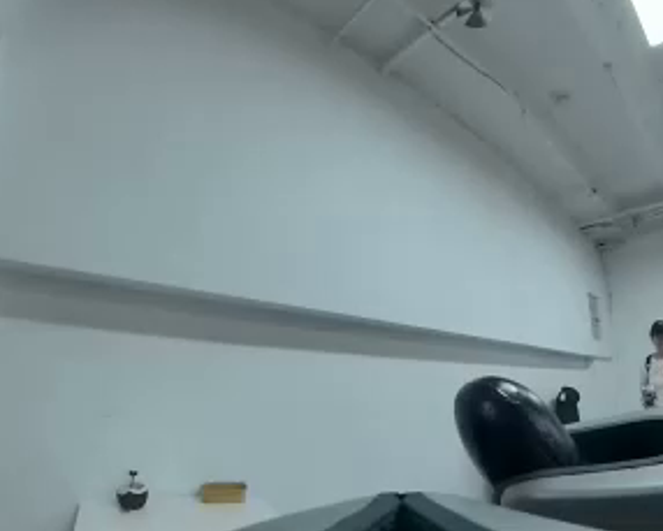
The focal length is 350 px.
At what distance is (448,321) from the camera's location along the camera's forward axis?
1.997m

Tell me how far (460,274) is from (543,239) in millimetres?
1463

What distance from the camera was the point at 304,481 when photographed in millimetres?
1396

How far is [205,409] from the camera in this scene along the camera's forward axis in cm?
132.1

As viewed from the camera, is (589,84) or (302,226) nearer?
(302,226)

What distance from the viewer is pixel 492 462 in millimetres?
111

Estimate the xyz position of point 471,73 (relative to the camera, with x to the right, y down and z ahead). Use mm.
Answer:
(998, -1496, 2410)

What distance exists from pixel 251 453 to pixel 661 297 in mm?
4614

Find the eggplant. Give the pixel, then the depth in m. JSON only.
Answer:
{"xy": [511, 423], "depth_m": 0.111}

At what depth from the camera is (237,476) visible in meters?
1.280

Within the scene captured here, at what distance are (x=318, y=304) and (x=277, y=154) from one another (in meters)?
0.771

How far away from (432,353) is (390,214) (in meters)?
0.869

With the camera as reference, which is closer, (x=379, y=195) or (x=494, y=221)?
(x=379, y=195)

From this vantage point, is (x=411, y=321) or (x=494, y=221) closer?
(x=411, y=321)

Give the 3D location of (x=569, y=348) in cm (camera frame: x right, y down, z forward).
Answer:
(220.0, 73.2, 271.9)

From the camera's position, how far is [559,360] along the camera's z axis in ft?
9.153

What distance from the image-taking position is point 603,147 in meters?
2.760

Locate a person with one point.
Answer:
(661,360)

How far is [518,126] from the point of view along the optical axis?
2739mm
